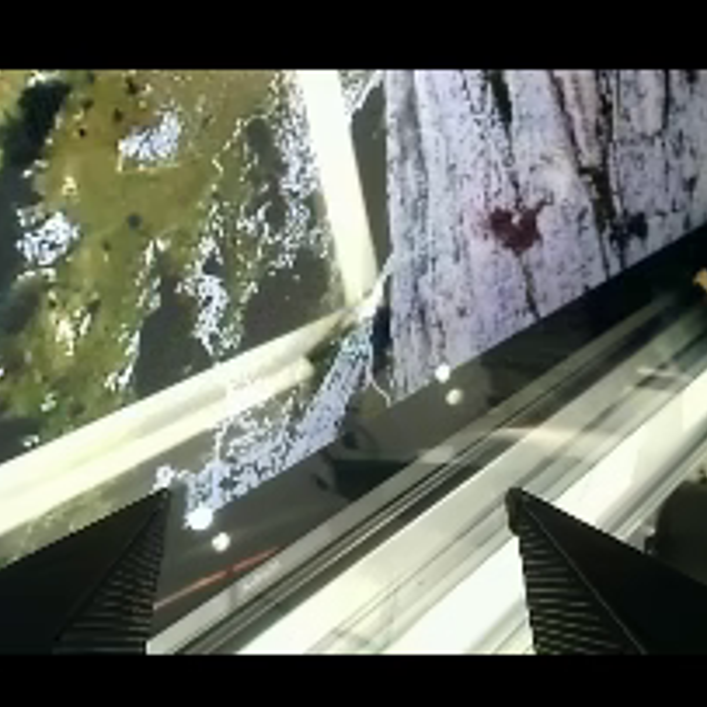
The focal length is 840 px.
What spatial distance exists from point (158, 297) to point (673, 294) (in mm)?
381

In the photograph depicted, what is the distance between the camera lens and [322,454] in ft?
1.241

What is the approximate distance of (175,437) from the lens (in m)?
0.324

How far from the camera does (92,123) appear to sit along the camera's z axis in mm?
275

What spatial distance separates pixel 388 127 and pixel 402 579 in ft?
0.712

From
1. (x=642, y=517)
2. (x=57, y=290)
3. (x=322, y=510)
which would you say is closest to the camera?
(x=57, y=290)

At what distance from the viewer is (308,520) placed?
1.238 feet

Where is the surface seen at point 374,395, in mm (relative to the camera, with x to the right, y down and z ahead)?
(10, 20, 394)

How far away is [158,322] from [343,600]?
0.167 metres

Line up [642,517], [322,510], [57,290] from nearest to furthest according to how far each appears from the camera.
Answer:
1. [57,290]
2. [322,510]
3. [642,517]

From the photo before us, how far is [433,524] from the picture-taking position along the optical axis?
42.9 cm

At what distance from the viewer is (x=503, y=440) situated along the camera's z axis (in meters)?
0.461

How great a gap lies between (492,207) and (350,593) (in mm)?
202

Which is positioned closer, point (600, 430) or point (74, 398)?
point (74, 398)

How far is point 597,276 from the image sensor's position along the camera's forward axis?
500 millimetres

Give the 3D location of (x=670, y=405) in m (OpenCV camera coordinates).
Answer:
(0.209, 0.035, 0.562)

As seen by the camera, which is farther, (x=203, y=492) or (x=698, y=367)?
(x=698, y=367)

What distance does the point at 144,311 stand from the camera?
0.302 meters

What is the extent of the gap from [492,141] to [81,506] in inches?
10.10

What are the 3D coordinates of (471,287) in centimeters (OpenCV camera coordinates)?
(6.0, -3.3, 42.6)

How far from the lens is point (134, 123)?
0.284m

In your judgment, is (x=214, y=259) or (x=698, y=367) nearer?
(x=214, y=259)

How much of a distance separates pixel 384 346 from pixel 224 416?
91 millimetres
